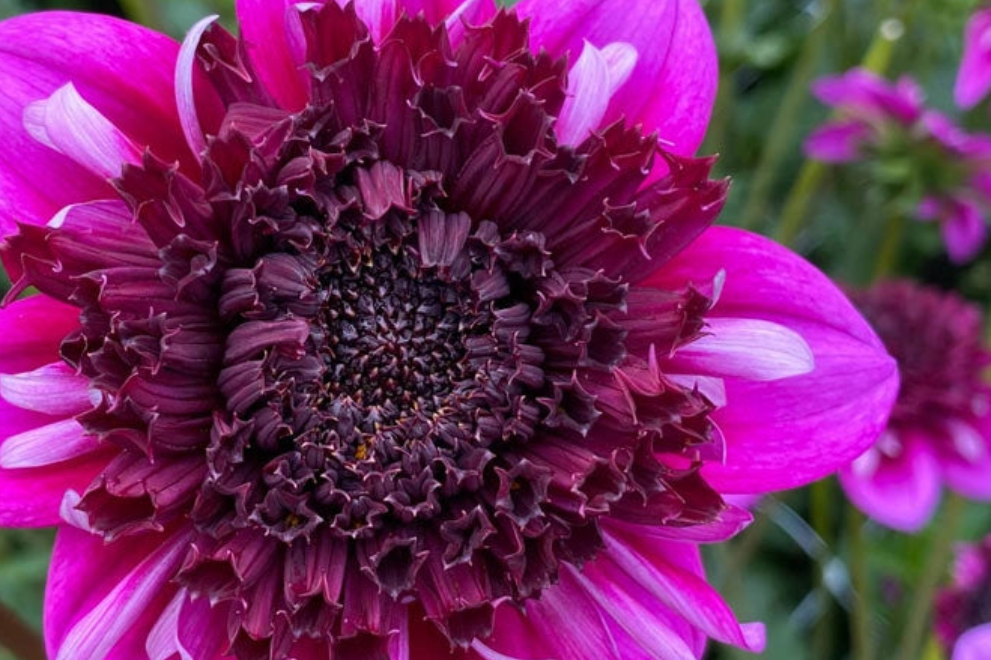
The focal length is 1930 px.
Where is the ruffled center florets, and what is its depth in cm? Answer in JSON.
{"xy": [385, 339], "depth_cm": 19.4}
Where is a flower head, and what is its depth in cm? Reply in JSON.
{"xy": [370, 361], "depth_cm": 19.3}
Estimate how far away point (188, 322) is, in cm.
18.1
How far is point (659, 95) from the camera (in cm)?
19.3
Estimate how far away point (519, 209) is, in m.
0.186
